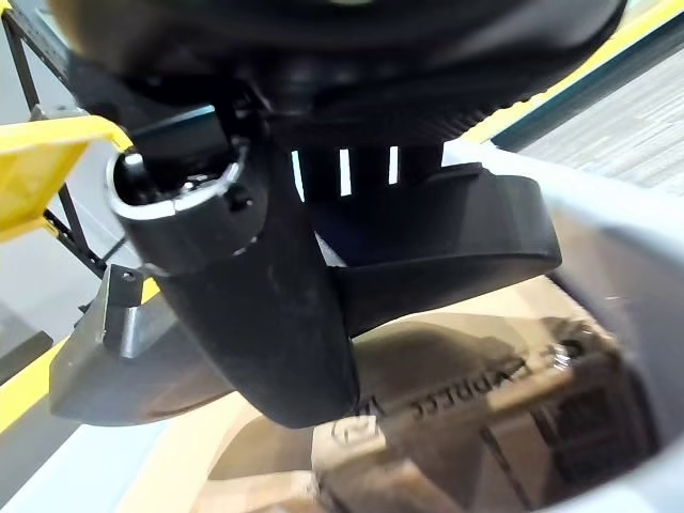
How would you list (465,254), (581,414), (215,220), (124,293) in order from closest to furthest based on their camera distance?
(215,220), (465,254), (581,414), (124,293)

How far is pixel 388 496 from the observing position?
0.108 meters

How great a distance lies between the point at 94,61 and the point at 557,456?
14.3 cm

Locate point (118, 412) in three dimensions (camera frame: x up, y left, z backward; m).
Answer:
(-0.055, 0.084, -0.122)

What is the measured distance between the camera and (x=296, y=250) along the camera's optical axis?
6.1 cm

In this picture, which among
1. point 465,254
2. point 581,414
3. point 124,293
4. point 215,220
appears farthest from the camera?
point 124,293

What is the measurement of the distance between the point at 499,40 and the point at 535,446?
0.361 ft

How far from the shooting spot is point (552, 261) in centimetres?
8.3

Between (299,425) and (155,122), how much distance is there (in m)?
0.078

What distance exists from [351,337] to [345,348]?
0.40 inches

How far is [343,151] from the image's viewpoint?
0.101 metres

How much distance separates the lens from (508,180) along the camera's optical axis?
89 mm

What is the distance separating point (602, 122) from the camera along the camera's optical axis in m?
0.996

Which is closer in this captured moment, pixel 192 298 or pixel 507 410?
pixel 192 298

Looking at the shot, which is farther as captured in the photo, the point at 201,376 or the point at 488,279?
the point at 201,376

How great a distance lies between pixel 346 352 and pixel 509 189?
0.202 ft

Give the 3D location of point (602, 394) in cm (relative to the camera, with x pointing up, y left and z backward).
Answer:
(-4.0, -8.2, -10.0)

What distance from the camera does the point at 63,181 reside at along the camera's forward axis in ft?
2.491

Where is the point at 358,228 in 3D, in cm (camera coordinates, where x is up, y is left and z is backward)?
(1.1, -0.5, -8.9)

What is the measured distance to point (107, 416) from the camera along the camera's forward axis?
0.124 meters

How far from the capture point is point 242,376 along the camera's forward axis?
0.245 ft
